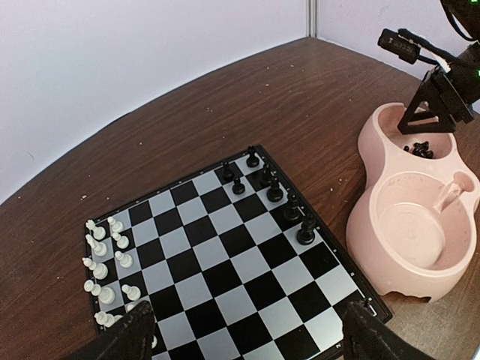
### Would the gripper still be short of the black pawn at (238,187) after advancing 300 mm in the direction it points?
No.

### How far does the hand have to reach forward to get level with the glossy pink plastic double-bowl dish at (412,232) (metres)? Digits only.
0.147

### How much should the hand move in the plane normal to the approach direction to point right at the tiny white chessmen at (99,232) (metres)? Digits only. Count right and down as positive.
[-0.192, 0.081]

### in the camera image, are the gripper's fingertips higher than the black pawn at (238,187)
No.

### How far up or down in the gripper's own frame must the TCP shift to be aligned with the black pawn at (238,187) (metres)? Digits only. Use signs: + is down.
0.040

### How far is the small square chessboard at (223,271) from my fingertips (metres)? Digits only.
0.160

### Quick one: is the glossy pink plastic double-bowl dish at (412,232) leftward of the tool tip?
No.

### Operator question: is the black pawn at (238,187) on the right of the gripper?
No.

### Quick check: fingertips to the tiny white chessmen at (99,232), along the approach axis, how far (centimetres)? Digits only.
16.9

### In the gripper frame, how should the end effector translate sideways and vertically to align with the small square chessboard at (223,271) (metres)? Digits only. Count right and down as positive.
[-0.026, 0.093]

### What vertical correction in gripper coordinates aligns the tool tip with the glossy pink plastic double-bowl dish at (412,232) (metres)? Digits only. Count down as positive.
0.065

